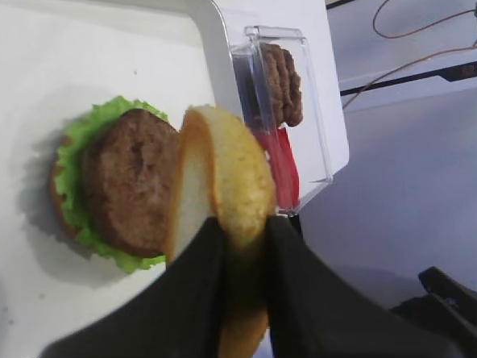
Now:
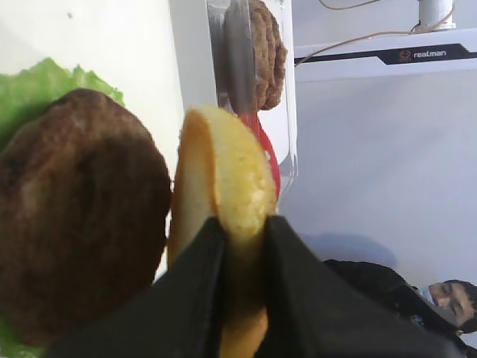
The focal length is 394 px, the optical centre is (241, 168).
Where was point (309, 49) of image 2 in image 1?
[367, 78]
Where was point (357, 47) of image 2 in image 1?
[416, 69]
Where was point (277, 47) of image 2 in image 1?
[291, 76]
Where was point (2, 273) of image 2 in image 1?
[93, 197]
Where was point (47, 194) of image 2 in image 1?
[115, 160]
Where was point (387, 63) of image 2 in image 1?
[450, 80]
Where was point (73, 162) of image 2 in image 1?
[129, 145]
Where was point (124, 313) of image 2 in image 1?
on the gripper
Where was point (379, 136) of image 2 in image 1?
[467, 156]
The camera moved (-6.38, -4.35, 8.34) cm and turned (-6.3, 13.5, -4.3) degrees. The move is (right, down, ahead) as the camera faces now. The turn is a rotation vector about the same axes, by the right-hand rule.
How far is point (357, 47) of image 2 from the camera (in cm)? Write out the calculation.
Same point in image 1: (416, 69)
Lens distortion: small
Corrected for the turn = (416, 69) rotated by (6.3, -13.5, 4.3) degrees = (325, 40)
Shift in x = 325 - 357 = -32 px
Pixels from centre = 325 - 241 = 84 px
Depth = (focal length × move right - pixels from centre × move ahead) / shift = (394 × (-6.38) - 84 × 8.34) / (-32) = (-2513.72 - 700.56) / (-32) = -3214.28 / (-32) = 100.4 cm
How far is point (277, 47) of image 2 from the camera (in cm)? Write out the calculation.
Same point in image 1: (291, 76)
Lens distortion: small
Corrected for the turn = (291, 76) rotated by (6.3, -13.5, 4.3) degrees = (206, 30)
Shift in x = 206 - 277 = -71 px
Pixels from centre = 206 - 241 = -35 px
Depth = (focal length × move right - pixels from centre × move ahead) / shift = (394 × (-6.38) - (-35) × 8.34) / (-71) = (-2513.72 - (-291.9)) / (-71) = -2221.82 / (-71) = 31.3 cm
